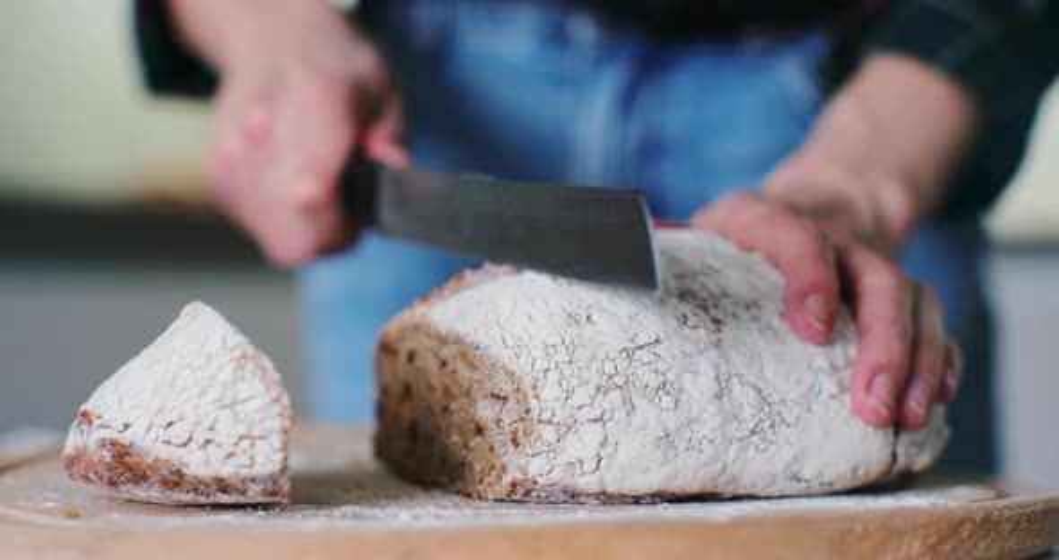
Measure the width of the loaf of bread located at (629,386) from the image.
A: 3 inches
B: 4 inches
Answer: B
How distant is the bread crust located at (162,474) from the loaf of bread located at (629,386)?
A: 3 inches
B: 7 inches
Answer: B
Looking at this picture, how long is the loaf of bread located at (629,386)?
A: 17 inches
B: 8 inches
C: 35 inches
D: 4 inches
Answer: B
What's the z-distance of the bread crust from the camera?
A: 40 inches
B: 8 inches
C: 14 inches
D: 24 inches
Answer: D
